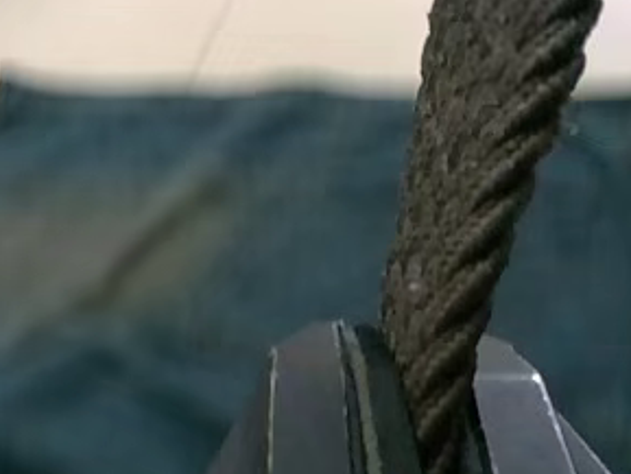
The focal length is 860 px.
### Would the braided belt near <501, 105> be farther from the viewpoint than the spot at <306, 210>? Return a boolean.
false

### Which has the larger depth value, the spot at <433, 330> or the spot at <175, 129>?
spot at <175, 129>

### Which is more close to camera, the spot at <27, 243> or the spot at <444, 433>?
spot at <444, 433>

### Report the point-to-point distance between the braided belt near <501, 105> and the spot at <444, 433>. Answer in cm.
2.7

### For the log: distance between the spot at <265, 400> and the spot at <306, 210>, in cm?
28.3

